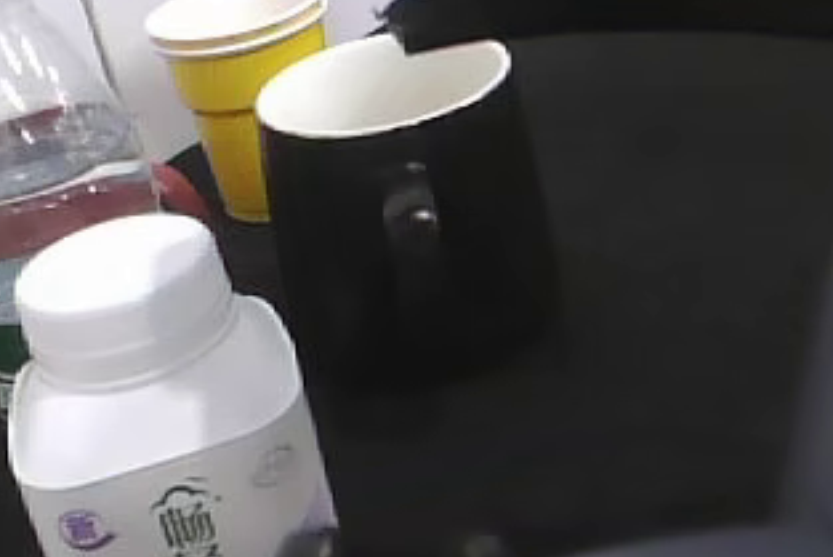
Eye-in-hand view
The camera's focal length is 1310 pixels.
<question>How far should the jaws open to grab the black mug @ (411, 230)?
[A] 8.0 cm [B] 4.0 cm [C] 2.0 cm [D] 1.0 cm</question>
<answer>A</answer>
